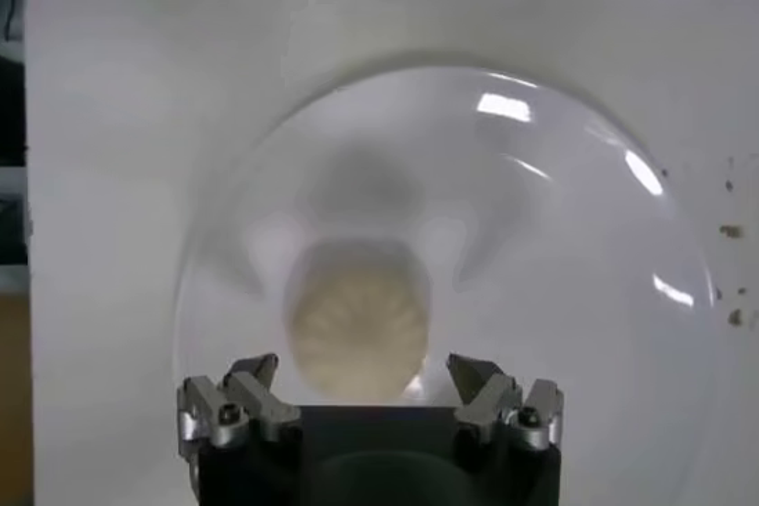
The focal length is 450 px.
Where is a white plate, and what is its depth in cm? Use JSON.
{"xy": [452, 161], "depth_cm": 27.1}
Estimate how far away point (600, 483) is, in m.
0.276
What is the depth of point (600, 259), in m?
0.278
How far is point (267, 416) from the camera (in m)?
0.146
